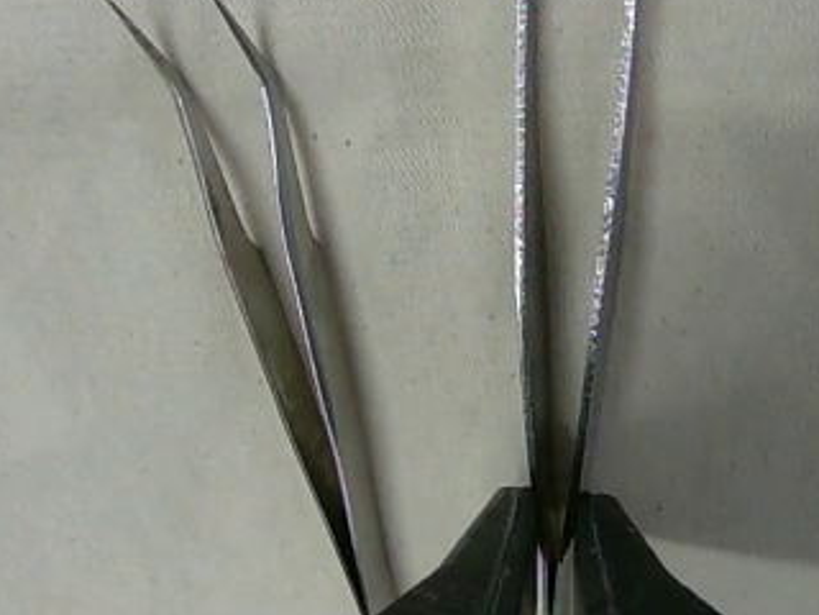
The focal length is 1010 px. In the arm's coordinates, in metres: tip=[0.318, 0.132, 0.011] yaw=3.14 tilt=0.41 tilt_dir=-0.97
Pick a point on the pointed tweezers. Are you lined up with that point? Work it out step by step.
Pointed tweezers: at (298, 336)
Spot straight below the gripper: (542, 488)
Gap right in the image ~ -0.038 m
Gap up in the image ~ 0.019 m
Image right, in the arm's axes = (cos(yaw), sin(yaw)) = (cos(3.14), sin(3.14)) = (-1.000, 0.002)
Image up, in the arm's axes = (-sin(yaw), cos(yaw)) = (-0.002, -1.000)
Move = gap right * image right + gap up * image up = -0.038 * (-1.000, 0.002) + 0.019 * (-0.002, -1.000) = (0.038, -0.019) m
Target = tip + move = (0.318, 0.132) + (0.038, -0.019) = (0.356, 0.113) m
Length of the move = sqrt(0.038**2 + (-0.019)**2) = 0.042 m
Lined up (within 0.02 m)? 0.042 >= 0.02, so no
